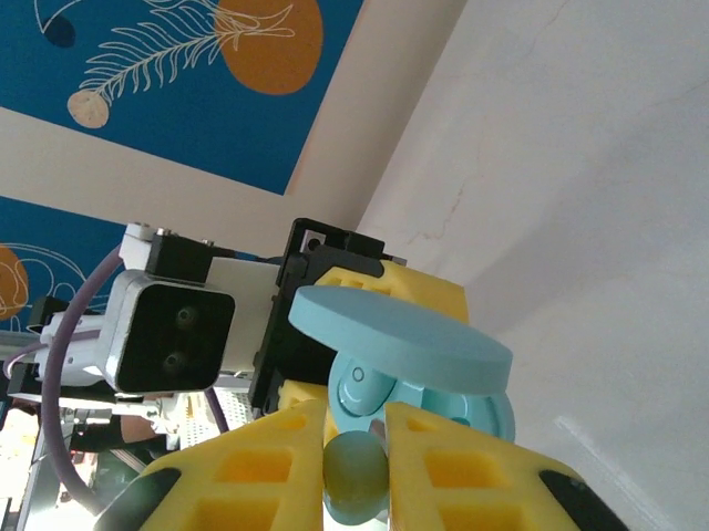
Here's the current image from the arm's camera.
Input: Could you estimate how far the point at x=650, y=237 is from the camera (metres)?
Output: 0.366 metres
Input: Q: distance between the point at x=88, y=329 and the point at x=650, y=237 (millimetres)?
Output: 494 millimetres
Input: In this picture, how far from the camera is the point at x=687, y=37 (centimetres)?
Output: 37.6 centimetres
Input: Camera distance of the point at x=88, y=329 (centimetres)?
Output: 38.1 centimetres
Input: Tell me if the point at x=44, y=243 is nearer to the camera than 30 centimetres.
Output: no
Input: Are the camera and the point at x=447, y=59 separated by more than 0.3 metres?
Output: yes
